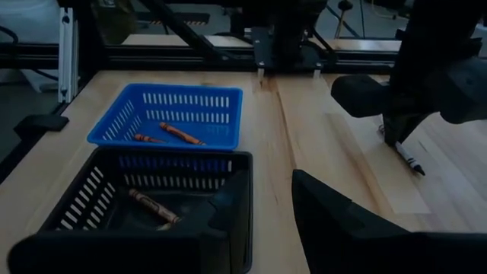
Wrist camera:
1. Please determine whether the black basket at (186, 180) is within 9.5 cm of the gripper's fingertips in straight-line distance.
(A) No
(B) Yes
A
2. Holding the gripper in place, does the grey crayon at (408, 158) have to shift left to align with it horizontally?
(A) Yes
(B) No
A
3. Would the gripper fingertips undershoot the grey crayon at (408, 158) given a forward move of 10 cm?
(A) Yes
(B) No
A
